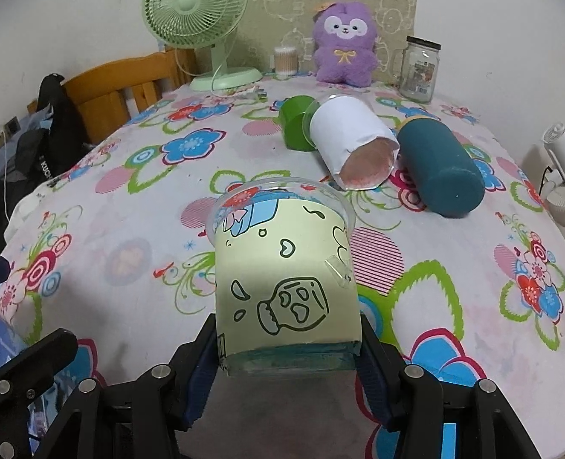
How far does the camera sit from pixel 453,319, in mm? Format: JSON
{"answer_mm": 136}
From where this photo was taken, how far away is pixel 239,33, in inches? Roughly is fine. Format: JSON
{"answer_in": 21}
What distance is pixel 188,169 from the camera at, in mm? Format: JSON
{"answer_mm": 265}
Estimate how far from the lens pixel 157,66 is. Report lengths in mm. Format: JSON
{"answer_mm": 587}
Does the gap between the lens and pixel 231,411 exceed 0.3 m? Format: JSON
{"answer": false}
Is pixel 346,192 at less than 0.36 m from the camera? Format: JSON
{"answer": true}
